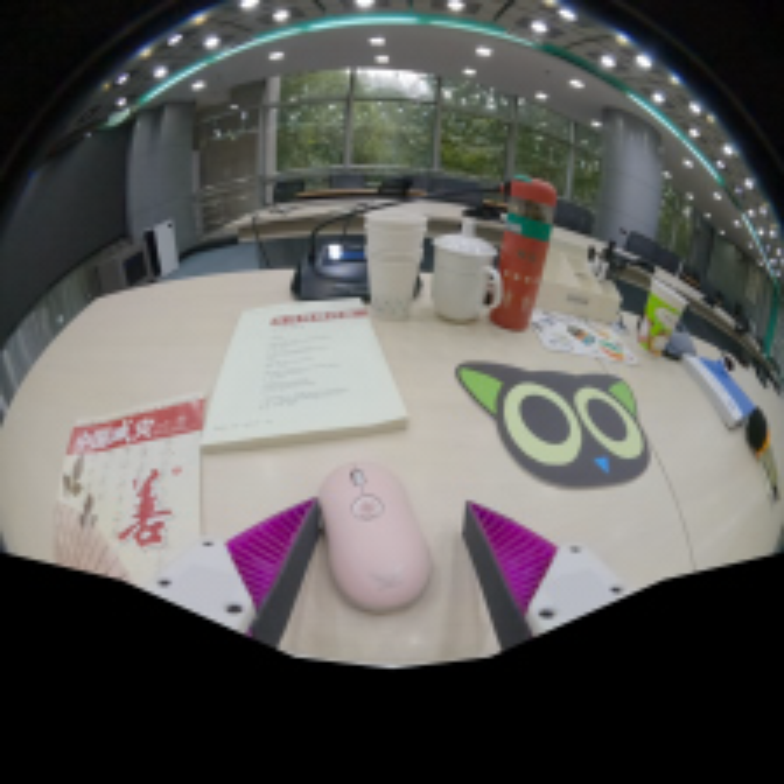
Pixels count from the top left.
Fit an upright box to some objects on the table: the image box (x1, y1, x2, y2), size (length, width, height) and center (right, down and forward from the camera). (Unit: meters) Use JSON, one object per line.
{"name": "pink computer mouse", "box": [318, 462, 430, 612], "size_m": [0.089, 0.053, 0.041], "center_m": [-0.012, 0.087, 0.164]}

